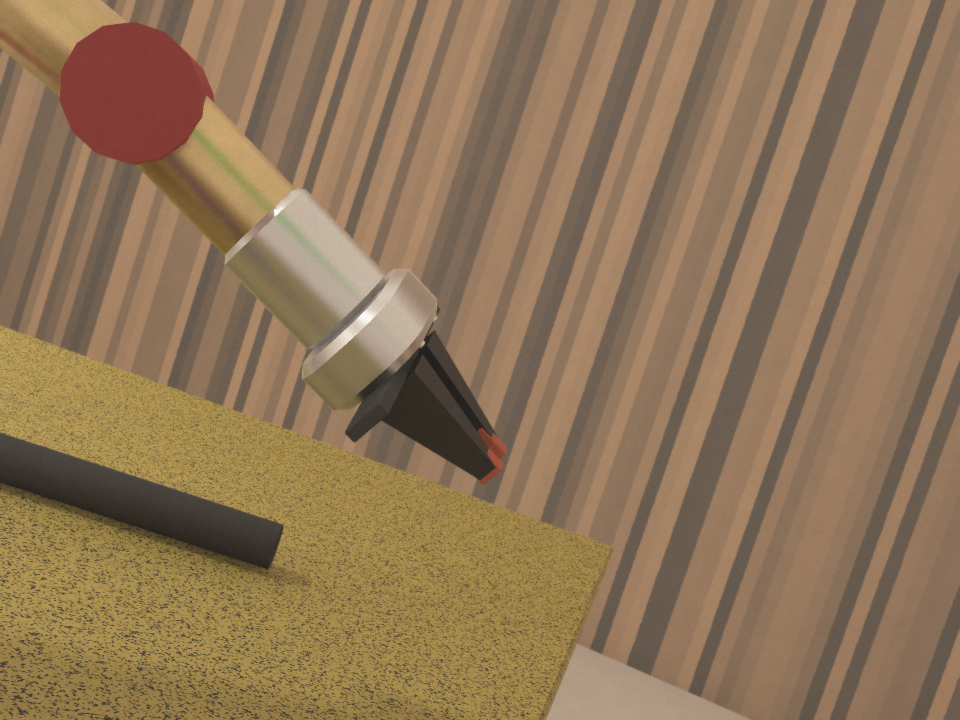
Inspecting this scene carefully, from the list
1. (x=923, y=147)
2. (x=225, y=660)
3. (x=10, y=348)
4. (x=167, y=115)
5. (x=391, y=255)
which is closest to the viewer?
(x=167, y=115)

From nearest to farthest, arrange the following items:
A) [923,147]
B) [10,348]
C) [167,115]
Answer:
[167,115] → [10,348] → [923,147]

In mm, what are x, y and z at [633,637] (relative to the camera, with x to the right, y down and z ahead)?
(363, 656, 3049)

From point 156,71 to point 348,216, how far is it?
2869 millimetres

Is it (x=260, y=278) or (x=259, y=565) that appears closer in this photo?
(x=260, y=278)

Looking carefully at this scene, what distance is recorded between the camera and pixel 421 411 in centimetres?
54.5

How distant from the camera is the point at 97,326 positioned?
362.4 centimetres

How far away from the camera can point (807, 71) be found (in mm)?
2955

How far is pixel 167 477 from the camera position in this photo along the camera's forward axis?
816 mm

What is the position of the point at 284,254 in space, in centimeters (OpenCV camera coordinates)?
(-8.0, -4.3, 53.0)

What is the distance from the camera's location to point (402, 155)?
3.309 meters

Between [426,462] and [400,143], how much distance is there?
0.820m

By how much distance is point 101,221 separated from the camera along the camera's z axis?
3.633 m

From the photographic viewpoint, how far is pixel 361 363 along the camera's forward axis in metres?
0.524

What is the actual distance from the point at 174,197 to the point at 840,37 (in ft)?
8.734

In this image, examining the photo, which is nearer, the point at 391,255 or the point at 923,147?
the point at 923,147

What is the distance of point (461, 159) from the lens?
10.666ft

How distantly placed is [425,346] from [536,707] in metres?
0.185

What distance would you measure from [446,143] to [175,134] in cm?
279.3

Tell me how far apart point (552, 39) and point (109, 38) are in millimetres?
2772

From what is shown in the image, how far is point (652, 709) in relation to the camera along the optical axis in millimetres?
2780

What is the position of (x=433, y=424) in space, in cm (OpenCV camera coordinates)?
(-2.0, 2.7, 54.9)
